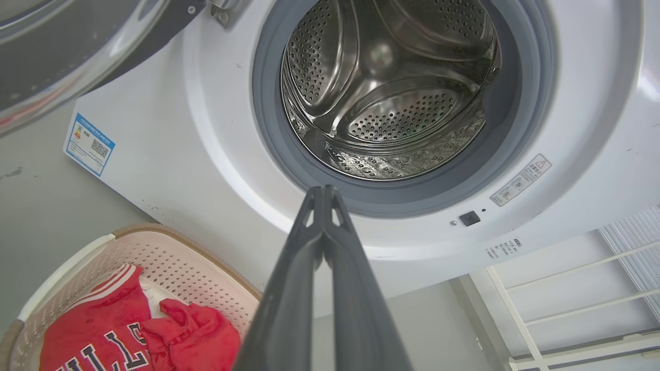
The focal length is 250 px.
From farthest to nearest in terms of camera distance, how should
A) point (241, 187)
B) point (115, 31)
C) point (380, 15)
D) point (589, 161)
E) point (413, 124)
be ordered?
point (413, 124)
point (380, 15)
point (241, 187)
point (589, 161)
point (115, 31)

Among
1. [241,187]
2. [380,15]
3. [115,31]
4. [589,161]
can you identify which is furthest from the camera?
[380,15]

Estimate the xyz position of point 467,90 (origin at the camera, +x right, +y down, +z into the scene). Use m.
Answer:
(0.360, -0.226, 0.649)

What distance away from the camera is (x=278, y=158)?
380 millimetres

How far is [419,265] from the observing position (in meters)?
0.426

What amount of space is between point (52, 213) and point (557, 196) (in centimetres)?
75.7

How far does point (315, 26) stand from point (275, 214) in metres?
0.474

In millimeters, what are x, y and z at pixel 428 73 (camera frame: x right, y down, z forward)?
(252, -264, 634)

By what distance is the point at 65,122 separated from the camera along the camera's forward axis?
0.406 m

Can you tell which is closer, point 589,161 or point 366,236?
point 589,161

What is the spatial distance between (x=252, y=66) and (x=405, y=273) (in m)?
0.401

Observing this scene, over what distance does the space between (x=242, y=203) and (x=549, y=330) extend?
8.690ft

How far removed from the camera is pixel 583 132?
11.03 inches

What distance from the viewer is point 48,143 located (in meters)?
0.447

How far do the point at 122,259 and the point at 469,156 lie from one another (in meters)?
0.560

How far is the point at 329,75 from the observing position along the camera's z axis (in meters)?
0.674

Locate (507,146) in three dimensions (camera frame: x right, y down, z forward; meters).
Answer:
(0.219, -0.040, 0.307)

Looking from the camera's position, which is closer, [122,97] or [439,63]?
[122,97]

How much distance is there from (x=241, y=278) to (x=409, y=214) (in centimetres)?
29.7

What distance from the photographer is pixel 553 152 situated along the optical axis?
0.994ft

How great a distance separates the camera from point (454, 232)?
0.399 m

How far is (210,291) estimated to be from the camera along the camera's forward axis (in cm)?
44.5

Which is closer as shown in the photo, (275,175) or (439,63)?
(275,175)
